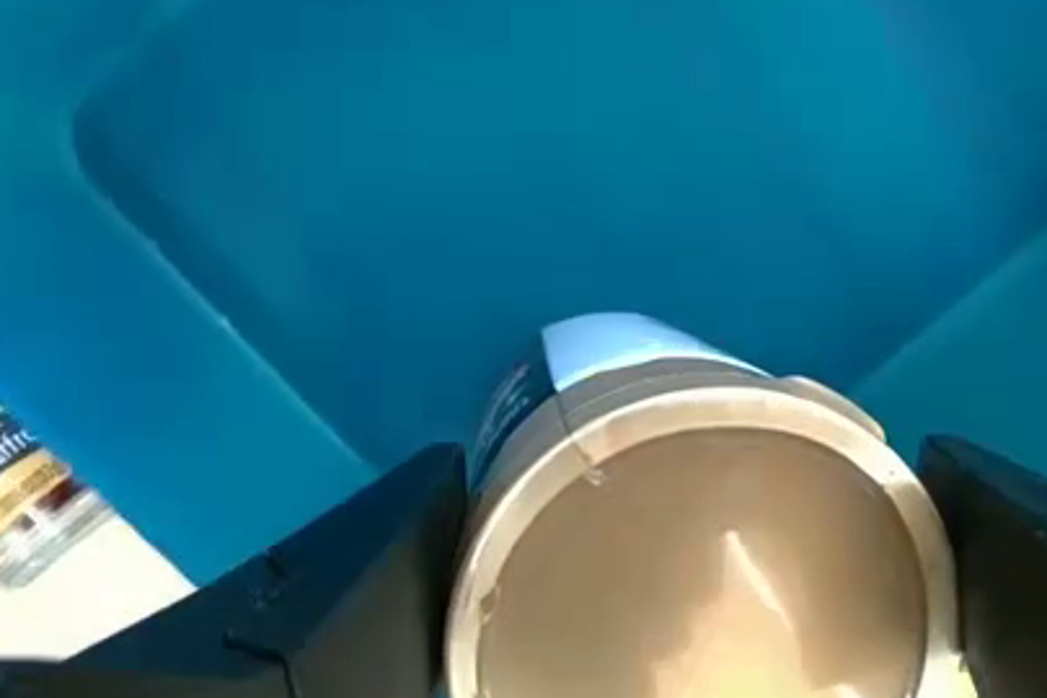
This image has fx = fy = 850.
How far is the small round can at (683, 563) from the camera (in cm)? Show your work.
True size ~ 5.2 cm
Endpoints: (461, 563), (950, 563)
Size in the image = 950 - 461 = 489 px
Depth = focal length * true size / size in the image = 850 * 5.2 / 489 = 9.0 cm
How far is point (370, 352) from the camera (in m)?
0.19
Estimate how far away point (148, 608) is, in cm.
19.8
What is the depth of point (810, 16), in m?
0.19
